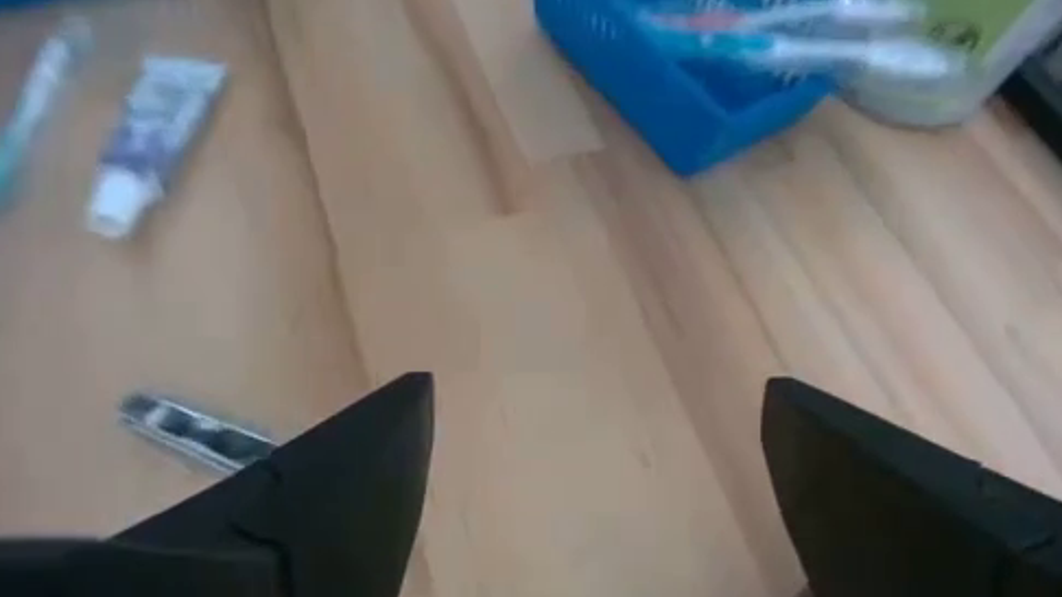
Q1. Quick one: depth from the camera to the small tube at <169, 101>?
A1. Approximately 30.3 cm.

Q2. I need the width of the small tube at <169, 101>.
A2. Best guess: 2.8 cm.

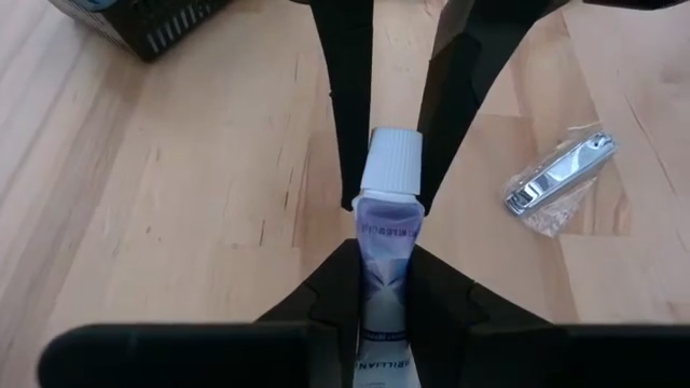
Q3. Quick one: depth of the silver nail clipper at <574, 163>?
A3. Approximately 20.0 cm.

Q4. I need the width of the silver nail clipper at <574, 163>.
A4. Best guess: 2.2 cm.

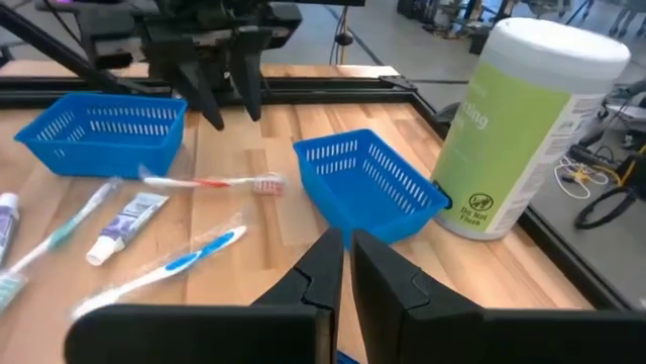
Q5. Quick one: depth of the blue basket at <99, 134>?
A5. Approximately 44.5 cm.

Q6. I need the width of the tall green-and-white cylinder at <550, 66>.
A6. Best guess: 10.2 cm.

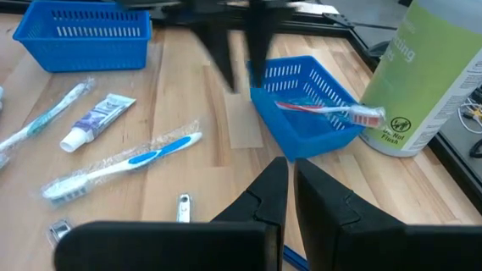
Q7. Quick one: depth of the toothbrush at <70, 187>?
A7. Approximately 24.9 cm.

